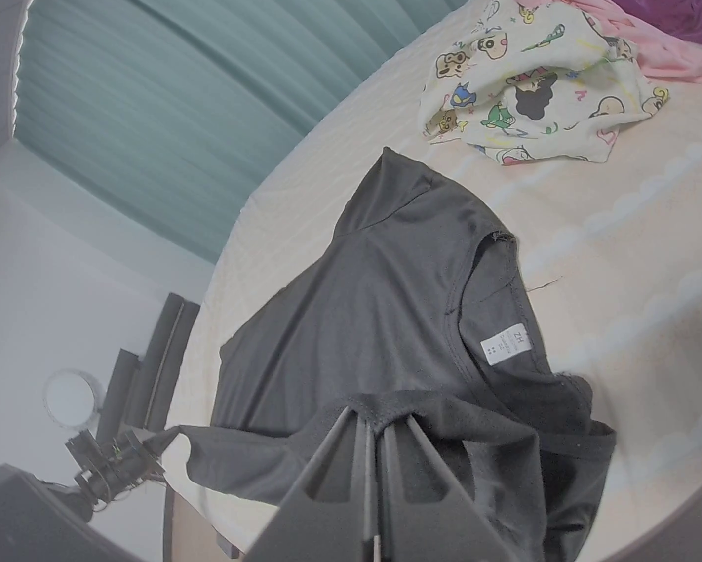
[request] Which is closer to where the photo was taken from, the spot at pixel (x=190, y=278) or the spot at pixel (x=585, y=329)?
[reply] the spot at pixel (x=585, y=329)
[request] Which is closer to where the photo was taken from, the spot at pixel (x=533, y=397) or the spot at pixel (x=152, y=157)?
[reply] the spot at pixel (x=533, y=397)
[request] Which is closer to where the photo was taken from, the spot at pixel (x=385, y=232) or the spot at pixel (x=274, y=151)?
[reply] the spot at pixel (x=385, y=232)
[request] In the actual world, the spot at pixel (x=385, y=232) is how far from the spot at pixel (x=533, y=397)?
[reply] 23.5 cm
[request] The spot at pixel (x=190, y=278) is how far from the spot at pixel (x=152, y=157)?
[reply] 117.1 cm
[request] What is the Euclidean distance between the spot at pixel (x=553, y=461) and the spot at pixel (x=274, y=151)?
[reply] 188.4 cm
